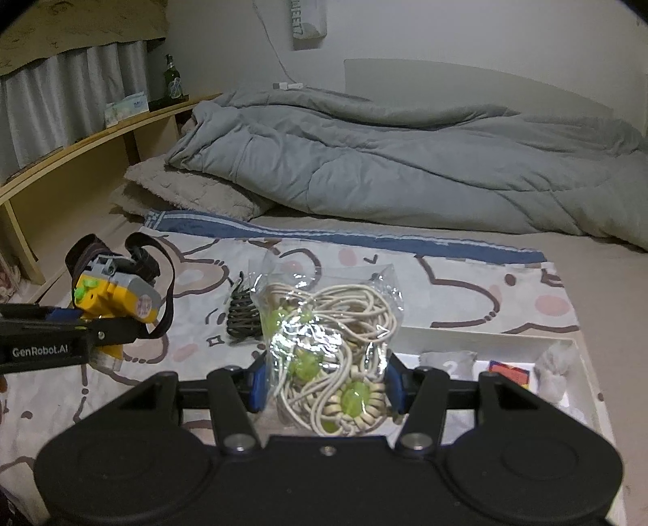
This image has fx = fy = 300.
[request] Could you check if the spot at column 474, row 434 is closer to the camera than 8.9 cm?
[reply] yes
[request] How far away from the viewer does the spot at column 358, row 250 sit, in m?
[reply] The spot at column 358, row 250 sits 0.540 m from the camera.
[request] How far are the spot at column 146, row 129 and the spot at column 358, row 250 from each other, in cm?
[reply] The actual distance between the spot at column 146, row 129 and the spot at column 358, row 250 is close to 102.0 cm.
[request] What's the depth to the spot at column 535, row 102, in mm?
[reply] From where the picture was taken, the spot at column 535, row 102 is about 793 mm away.
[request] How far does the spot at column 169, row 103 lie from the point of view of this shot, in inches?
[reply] In camera coordinates, the spot at column 169, row 103 has a depth of 35.4 in.
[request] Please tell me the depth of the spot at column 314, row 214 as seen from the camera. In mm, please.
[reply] The depth of the spot at column 314, row 214 is 764 mm.
